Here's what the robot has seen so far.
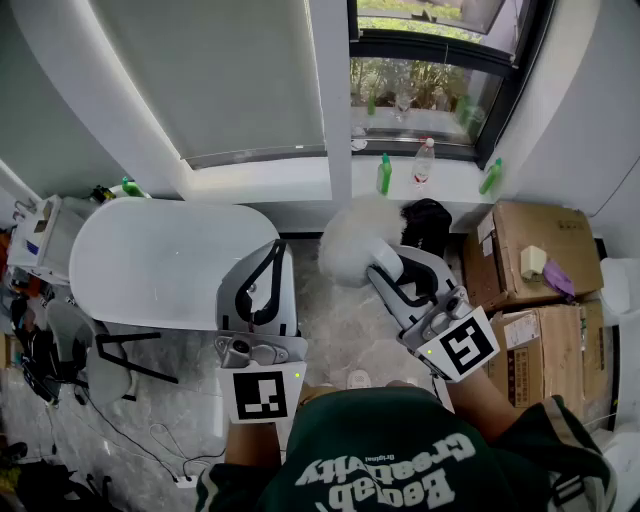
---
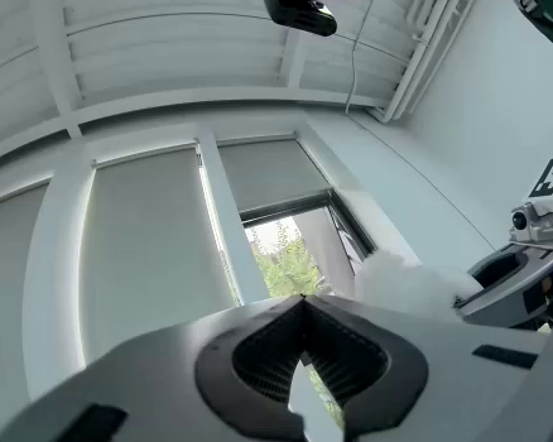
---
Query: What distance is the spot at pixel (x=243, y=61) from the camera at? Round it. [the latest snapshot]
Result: 47 in
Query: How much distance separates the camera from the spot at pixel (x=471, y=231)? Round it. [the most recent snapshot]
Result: 40 in
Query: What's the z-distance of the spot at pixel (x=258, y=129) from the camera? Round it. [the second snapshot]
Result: 57 in
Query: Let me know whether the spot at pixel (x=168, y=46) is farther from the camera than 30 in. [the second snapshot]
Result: Yes
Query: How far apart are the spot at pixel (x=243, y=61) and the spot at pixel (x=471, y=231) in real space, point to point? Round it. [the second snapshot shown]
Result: 88 in
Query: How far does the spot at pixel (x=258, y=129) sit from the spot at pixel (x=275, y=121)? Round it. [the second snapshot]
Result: 6 in
